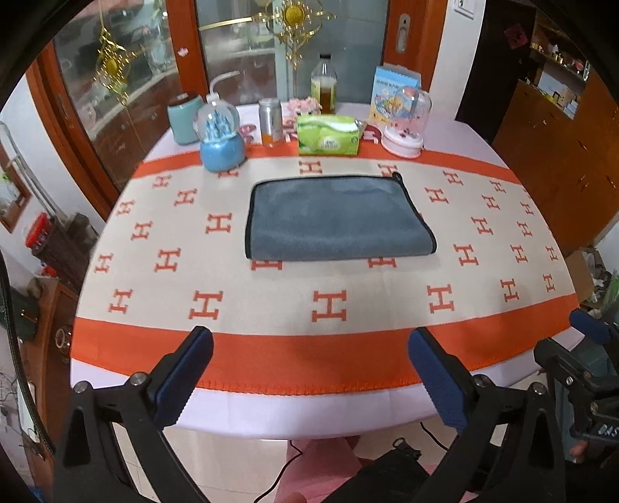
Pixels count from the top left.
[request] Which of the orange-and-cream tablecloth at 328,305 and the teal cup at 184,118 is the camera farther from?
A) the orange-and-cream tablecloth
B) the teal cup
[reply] B
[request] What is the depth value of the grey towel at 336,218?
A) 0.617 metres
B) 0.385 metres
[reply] B
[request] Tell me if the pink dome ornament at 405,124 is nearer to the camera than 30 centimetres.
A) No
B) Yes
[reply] A
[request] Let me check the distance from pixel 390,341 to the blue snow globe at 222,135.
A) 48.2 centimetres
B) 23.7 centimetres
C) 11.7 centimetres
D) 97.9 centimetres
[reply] A
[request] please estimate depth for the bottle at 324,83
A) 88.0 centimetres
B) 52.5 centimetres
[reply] B
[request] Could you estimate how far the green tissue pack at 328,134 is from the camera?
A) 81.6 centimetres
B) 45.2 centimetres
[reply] B
